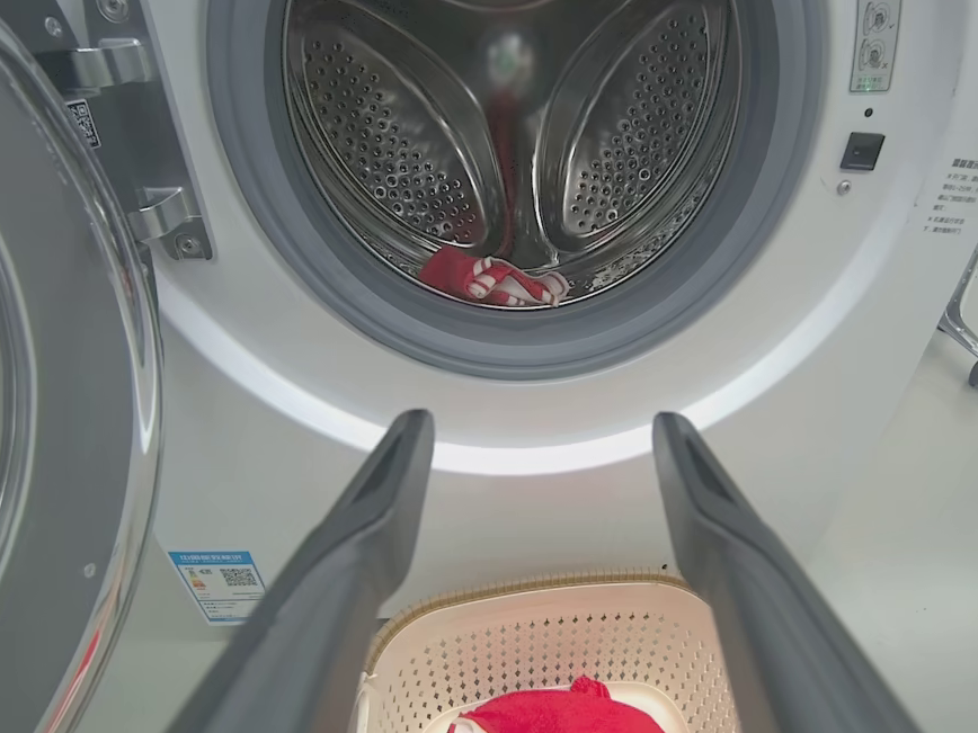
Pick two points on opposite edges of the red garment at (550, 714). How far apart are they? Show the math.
Actual size ≈ 13.6 cm
Opposite edges: (464, 714), (646, 714)
Apparent size = 646 - 464 = 182 px
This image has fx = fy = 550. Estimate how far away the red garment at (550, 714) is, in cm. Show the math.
Distance from the camera = focal length · actual size / apparent size = 550 · 13.6 / 182 = 41.1 cm
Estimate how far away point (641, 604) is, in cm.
42.5
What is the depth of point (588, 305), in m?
0.392
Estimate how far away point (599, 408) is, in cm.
39.8
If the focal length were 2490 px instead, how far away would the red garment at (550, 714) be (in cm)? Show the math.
Distance from the camera = focal length · actual size / apparent size = 2490 · 13.6 / 182 = 186.1 cm
